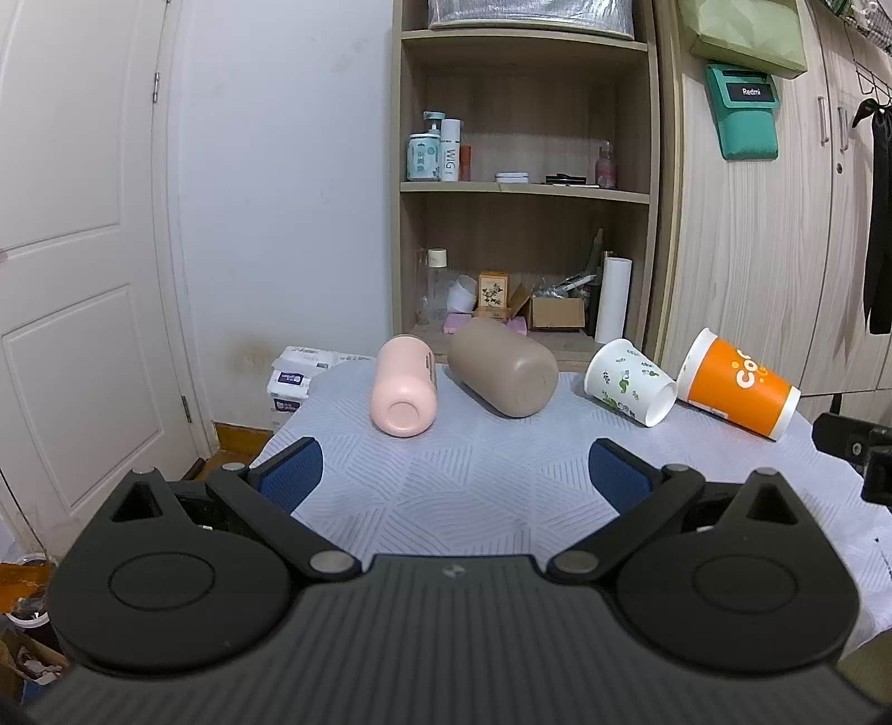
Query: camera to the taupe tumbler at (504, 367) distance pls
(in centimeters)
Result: That's 37.5 centimeters.
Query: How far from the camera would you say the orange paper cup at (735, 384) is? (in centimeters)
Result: It's roughly 35.0 centimeters from the lens.
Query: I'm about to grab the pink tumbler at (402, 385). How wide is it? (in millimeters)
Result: Roughly 56 millimeters.
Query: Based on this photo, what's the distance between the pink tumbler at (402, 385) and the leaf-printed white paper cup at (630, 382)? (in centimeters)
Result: Estimated: 21.6 centimeters.
